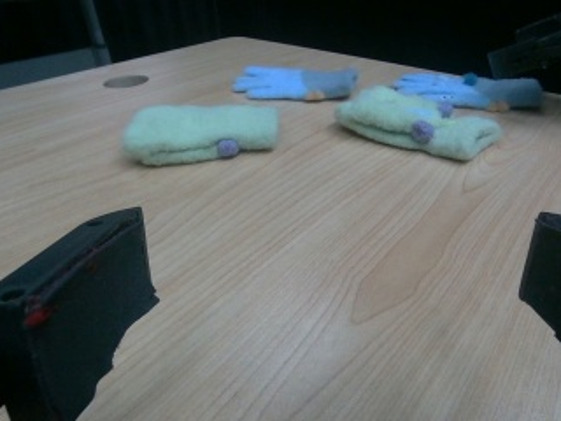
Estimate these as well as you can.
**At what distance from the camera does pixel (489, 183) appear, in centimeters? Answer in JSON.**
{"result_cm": 24.2}

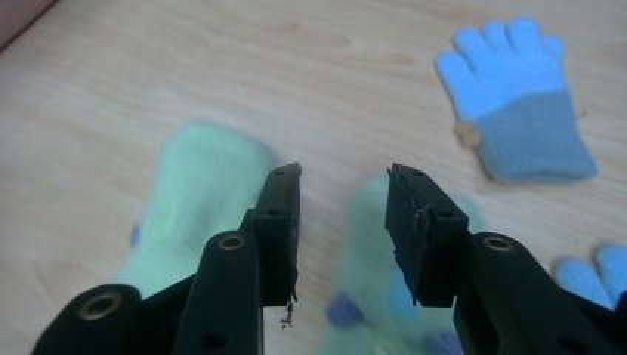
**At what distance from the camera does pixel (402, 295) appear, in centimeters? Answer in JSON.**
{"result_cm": 16.2}

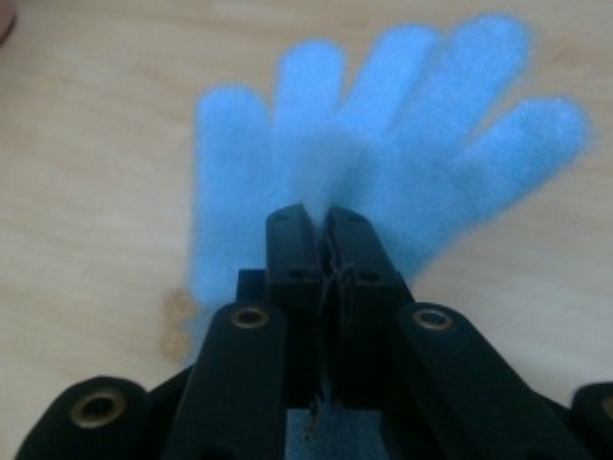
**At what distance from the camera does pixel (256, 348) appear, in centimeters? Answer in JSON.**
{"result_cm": 6.7}

